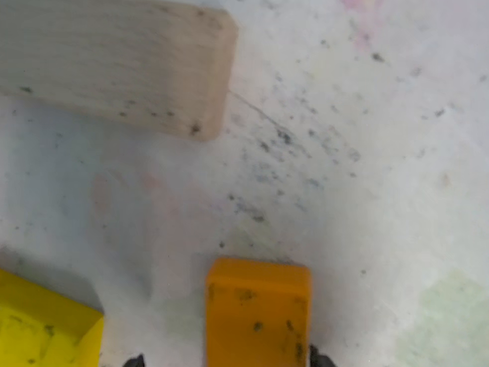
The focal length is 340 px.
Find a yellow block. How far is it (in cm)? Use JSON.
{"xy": [17, 328], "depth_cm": 11.1}
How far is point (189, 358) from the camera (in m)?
0.112
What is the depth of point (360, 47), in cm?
7.9
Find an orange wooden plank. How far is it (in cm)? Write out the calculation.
Location: (259, 295)
Opposite edges: (207, 362), (305, 363)
Size in pixels = √((305 − 207)² + (363 − 362)²) = 98 px
Real size ≈ 2.7 cm
Distance = focal length × real size / size in pixels = 340 × 2.7 / 98 = 9.4 cm
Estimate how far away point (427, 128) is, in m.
0.079
